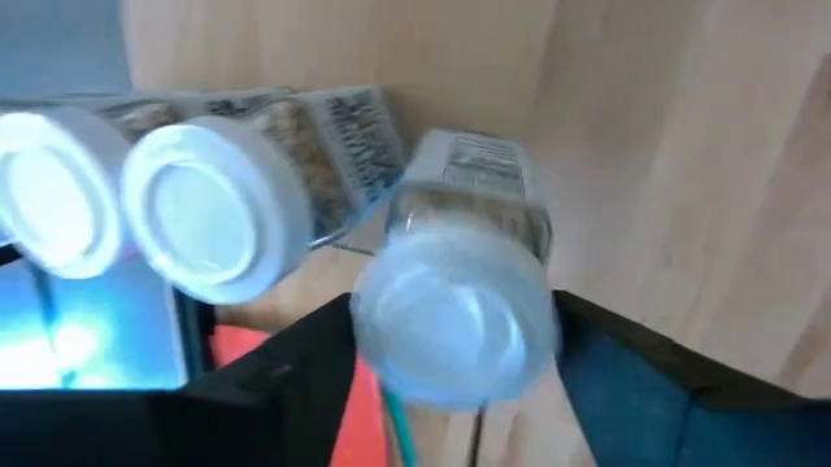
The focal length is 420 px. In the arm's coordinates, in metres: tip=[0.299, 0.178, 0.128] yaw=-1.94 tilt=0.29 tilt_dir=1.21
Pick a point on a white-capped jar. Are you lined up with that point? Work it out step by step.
White-capped jar: at (457, 328)
Where the gripper would land: (457, 310)
Gap right in the image ≈ 0.005 m
Gap up in the image ≈ 0.010 m (as if seen from straight overhead; perspective puts the point's pixel below the landing spot)
Image right, in the arm's axes = (cos(yaw), sin(yaw)) = (cos(-1.94), sin(-1.94)) = (-0.361, -0.933)
Image up, in the arm's axes = (-sin(yaw), cos(yaw)) = (0.933, -0.361)
Move = gap right × image right + gap up × image up = 0.005 × (-0.361, -0.933) + 0.010 × (0.933, -0.361) = (0.008, -0.008) m
Target = tip + move = (0.299, 0.178) + (0.008, -0.008) = (0.307, 0.170) m
Distance to move = √(0.008² + (-0.008)²) = 0.011 m
Lined up (within 0.02 m)? 0.011 < 0.02, so yes
